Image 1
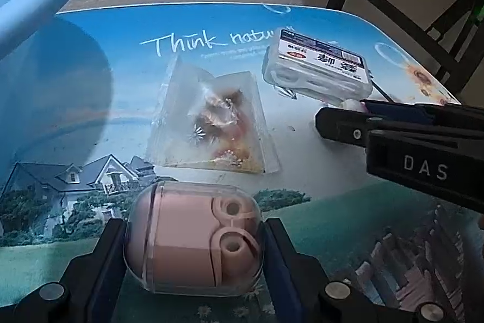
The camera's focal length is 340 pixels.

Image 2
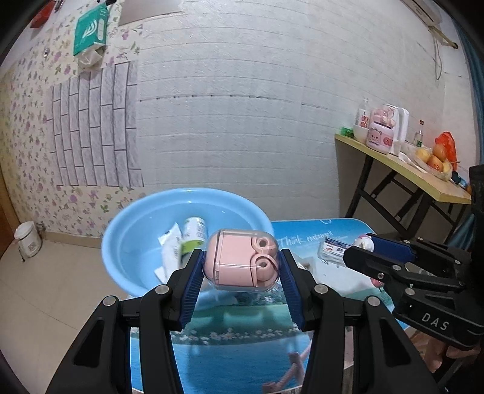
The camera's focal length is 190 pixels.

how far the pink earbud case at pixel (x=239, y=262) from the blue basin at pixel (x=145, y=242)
approx. 10.9 inches
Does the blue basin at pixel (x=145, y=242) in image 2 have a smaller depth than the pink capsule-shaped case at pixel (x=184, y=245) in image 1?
no
